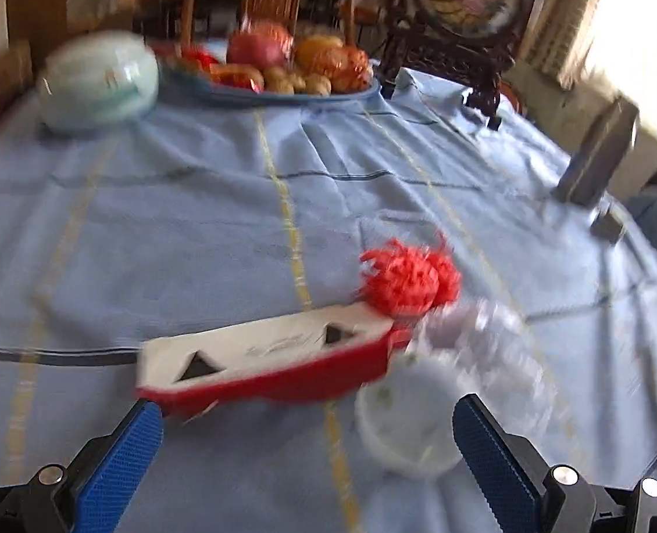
Tell me if point column 191, row 394 is farther away than point column 577, row 334.
=> No.
Could you check which is nearer to the camera, point column 47, row 249 or point column 525, row 327?
=> point column 47, row 249
What distance separates point column 96, row 290 from the camera, in mm? Just the number.
=> 175
